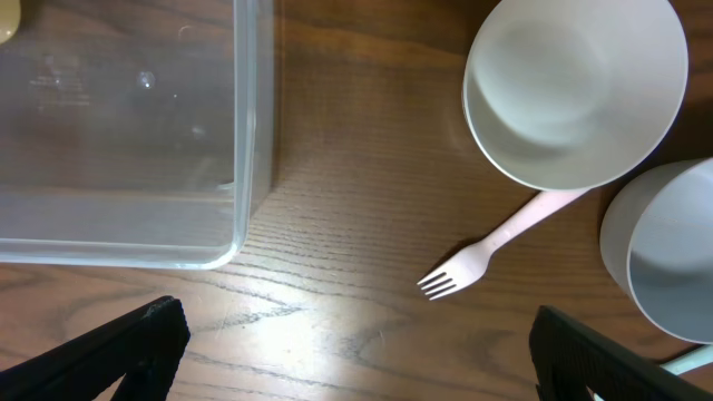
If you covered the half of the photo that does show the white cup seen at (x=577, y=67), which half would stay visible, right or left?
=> Left
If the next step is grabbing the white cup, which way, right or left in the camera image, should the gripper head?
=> Right
